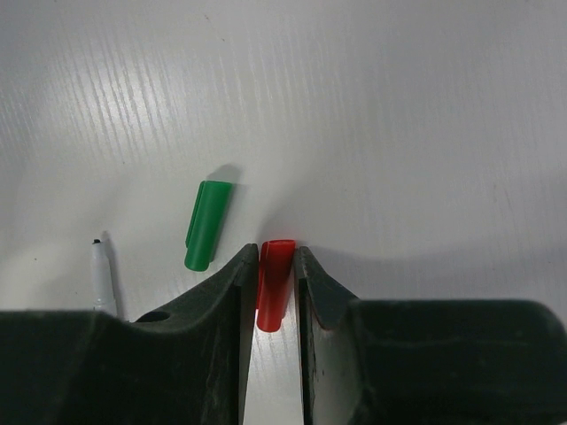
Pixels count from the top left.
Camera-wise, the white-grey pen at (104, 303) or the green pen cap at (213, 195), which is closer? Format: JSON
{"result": "green pen cap"}
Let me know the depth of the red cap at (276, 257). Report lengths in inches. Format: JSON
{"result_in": 5.7}
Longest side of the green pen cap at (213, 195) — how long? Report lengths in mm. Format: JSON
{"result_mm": 41}
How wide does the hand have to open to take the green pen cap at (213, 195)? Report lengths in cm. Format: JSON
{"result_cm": 1.3}
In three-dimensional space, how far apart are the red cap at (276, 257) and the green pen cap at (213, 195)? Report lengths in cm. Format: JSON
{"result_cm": 3.7}
